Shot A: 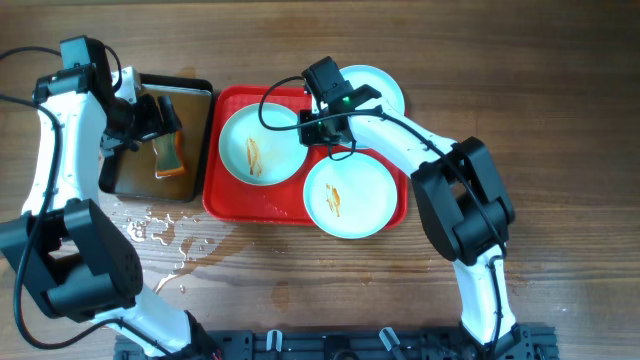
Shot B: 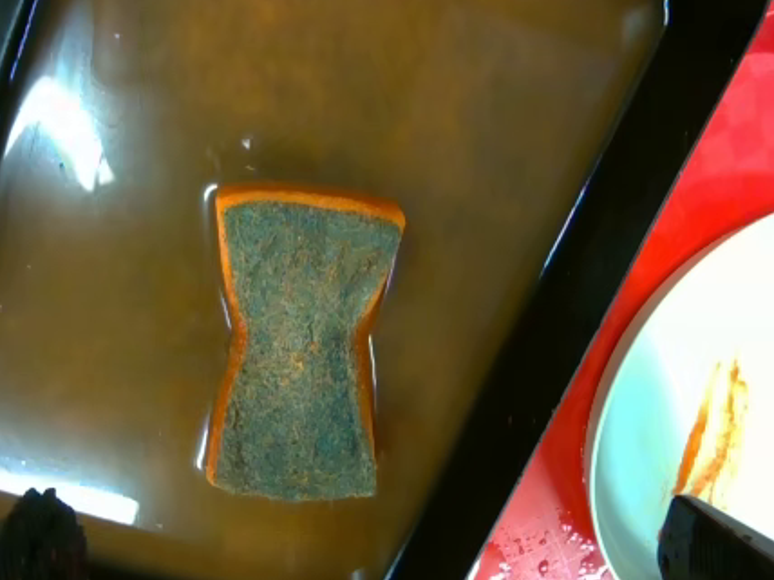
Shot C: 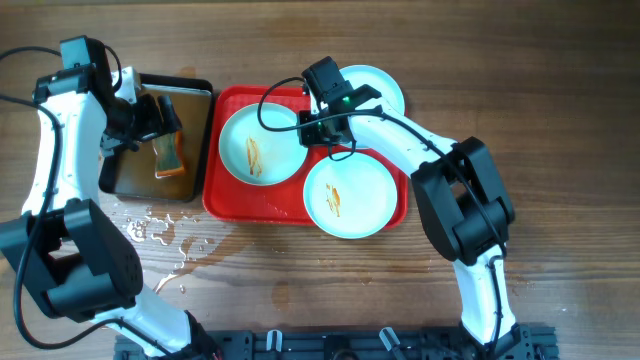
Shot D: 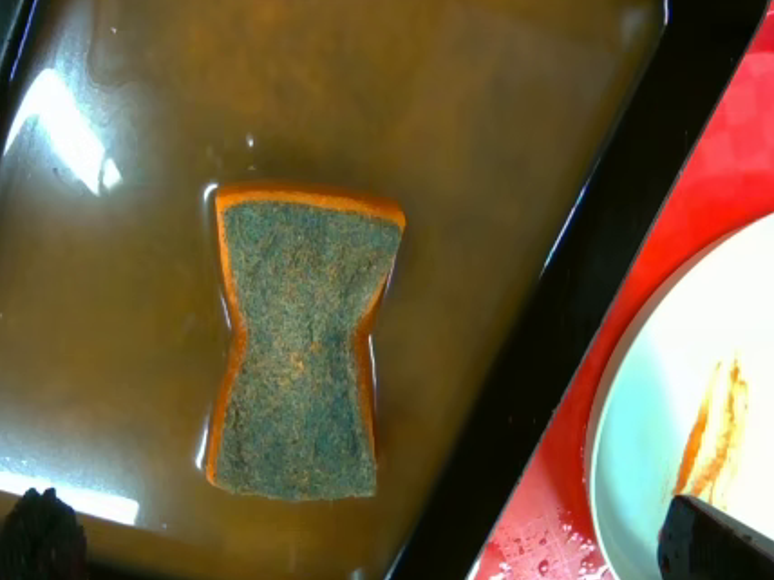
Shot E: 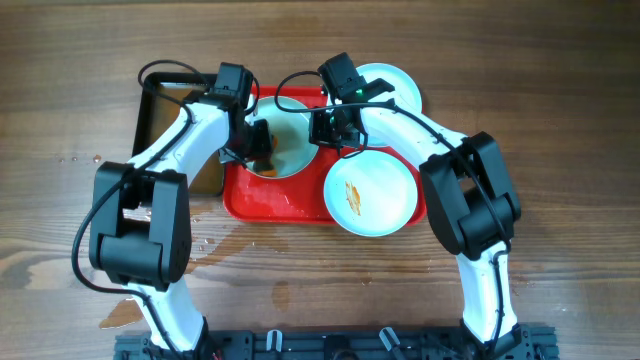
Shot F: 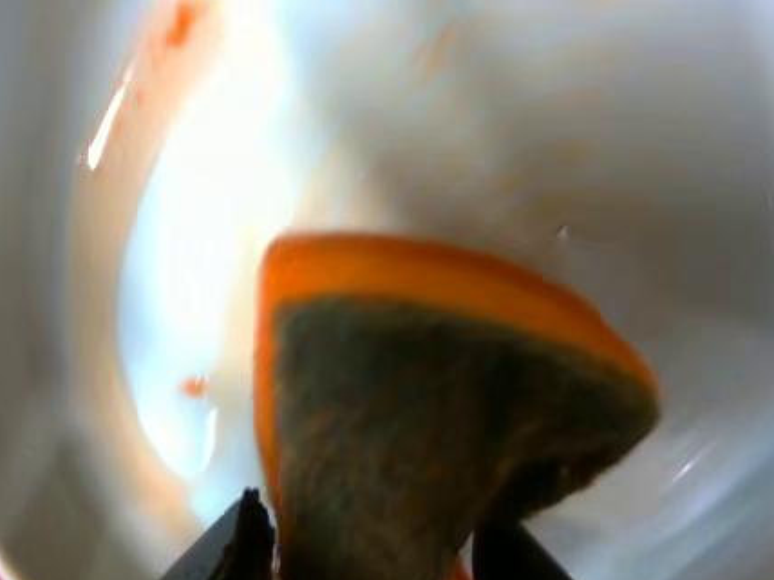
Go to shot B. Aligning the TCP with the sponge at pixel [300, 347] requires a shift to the left.
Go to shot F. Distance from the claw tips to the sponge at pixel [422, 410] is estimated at 0.8 inches.
